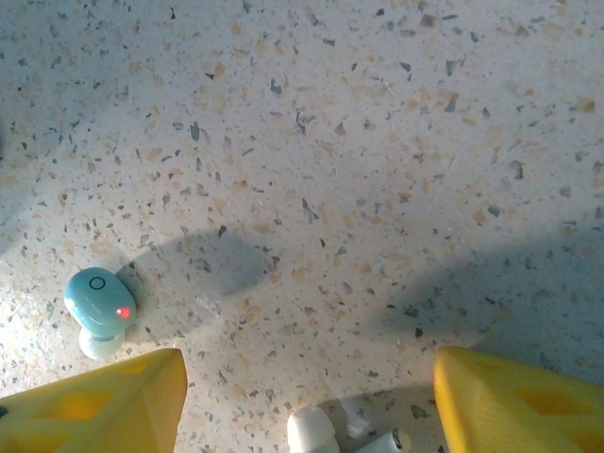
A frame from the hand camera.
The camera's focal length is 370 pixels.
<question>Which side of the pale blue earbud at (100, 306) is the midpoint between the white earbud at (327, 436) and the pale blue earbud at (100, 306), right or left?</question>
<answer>Right.</answer>
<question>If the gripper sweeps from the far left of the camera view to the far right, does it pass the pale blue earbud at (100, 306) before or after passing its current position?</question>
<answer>Before.</answer>
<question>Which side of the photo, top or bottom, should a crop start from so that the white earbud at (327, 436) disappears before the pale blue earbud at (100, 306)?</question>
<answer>Bottom.</answer>
